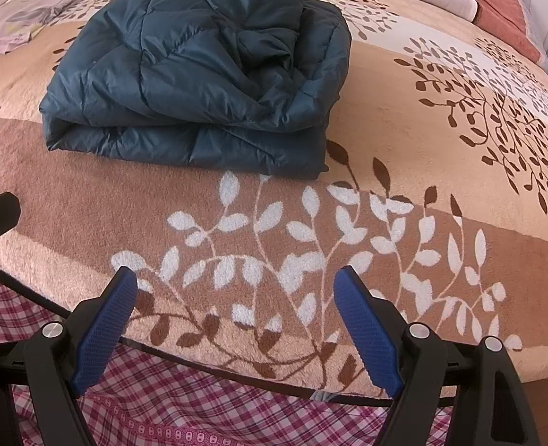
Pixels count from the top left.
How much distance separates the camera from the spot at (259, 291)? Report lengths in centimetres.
21.8 cm

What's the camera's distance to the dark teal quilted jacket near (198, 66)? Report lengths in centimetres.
17.8 cm

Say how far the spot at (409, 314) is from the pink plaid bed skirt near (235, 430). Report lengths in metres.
0.180 m

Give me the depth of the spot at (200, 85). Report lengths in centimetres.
17.5 cm

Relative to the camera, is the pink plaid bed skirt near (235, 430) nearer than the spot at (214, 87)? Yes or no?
no

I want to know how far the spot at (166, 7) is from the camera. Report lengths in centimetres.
19.2 cm

